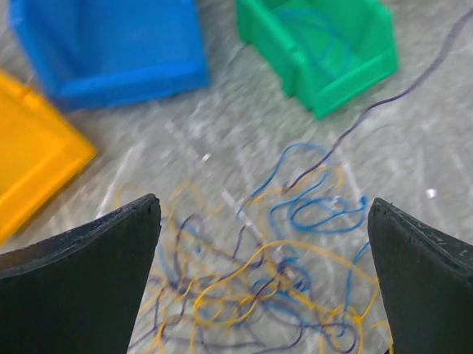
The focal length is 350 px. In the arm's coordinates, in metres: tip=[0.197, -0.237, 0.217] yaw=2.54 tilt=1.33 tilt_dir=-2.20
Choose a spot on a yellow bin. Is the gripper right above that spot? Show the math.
Yellow bin: at (11, 152)
Spot straight below the gripper: (251, 271)
Error right in the image ~ -0.250 m
Error up in the image ~ 0.112 m
Image right, in the arm's axes = (cos(yaw), sin(yaw)) = (cos(2.54), sin(2.54)) = (-0.824, 0.566)
Image up, in the arm's axes = (-sin(yaw), cos(yaw)) = (-0.566, -0.824)
Move = error right * image right + error up * image up = -0.250 * (-0.824, 0.566) + 0.112 * (-0.566, -0.824) = (0.143, -0.234) m
Target = tip + move = (0.197, -0.237) + (0.143, -0.234) = (0.340, -0.471) m
Length of the move = sqrt(0.143**2 + (-0.234)**2) = 0.274 m
Lined up (within 0.02 m)? 0.274 >= 0.02, so no
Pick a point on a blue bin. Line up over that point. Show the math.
Blue bin: at (104, 16)
Spot straight below the gripper: (251, 271)
Error right in the image ~ -0.192 m
Error up in the image ~ 0.298 m
Image right, in the arm's axes = (cos(yaw), sin(yaw)) = (cos(2.54), sin(2.54)) = (-0.824, 0.566)
Image up, in the arm's axes = (-sin(yaw), cos(yaw)) = (-0.566, -0.824)
Move = error right * image right + error up * image up = -0.192 * (-0.824, 0.566) + 0.298 * (-0.566, -0.824) = (-0.010, -0.354) m
Target = tip + move = (0.197, -0.237) + (-0.010, -0.354) = (0.187, -0.591) m
Length of the move = sqrt((-0.010)**2 + (-0.354)**2) = 0.354 m
Lined up before moving (within 0.02 m)? 0.354 >= 0.02, so no
